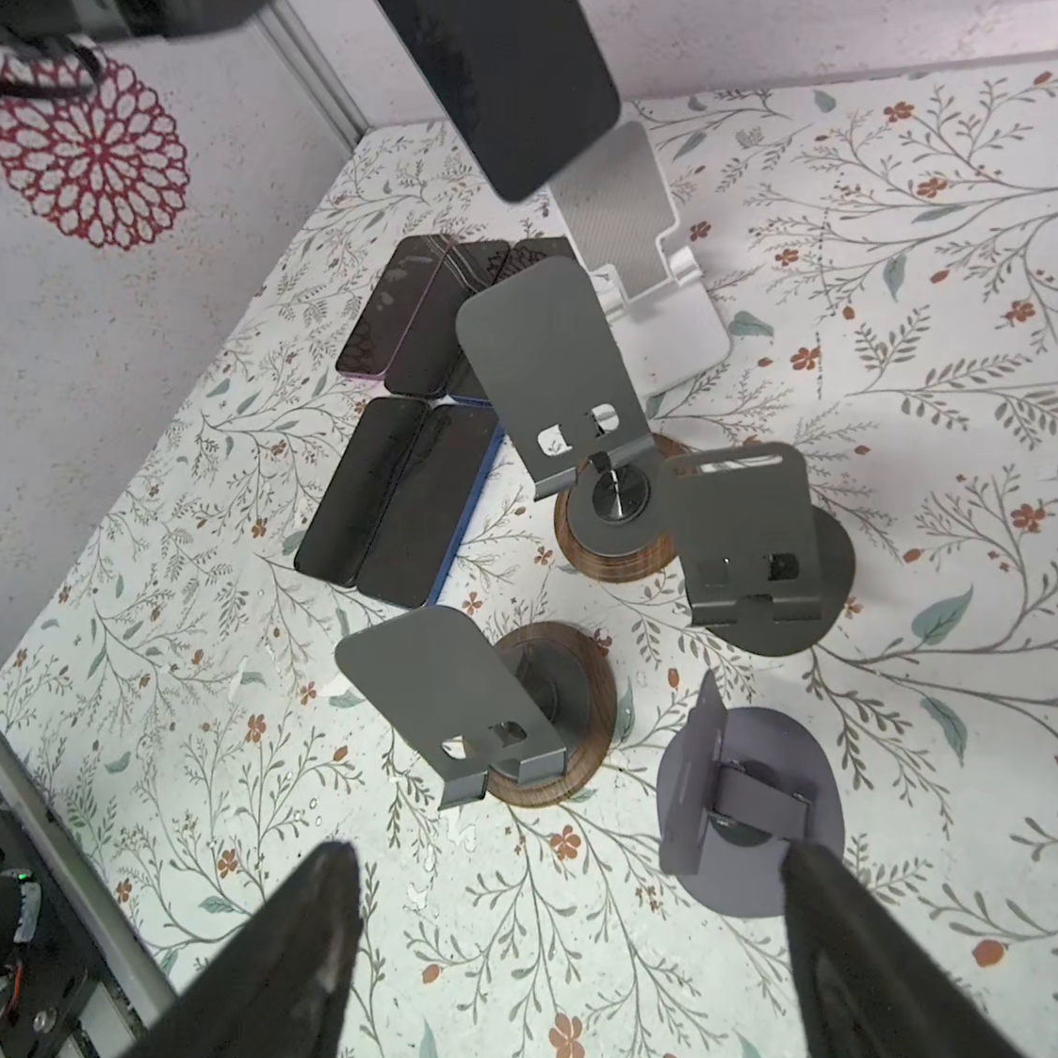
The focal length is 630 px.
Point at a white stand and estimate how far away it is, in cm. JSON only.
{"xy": [612, 199], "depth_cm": 36.9}
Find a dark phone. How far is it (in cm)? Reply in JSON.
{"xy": [405, 568], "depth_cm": 43.1}
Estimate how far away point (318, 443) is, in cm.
54.5
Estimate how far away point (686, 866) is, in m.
0.218
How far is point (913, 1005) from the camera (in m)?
0.063
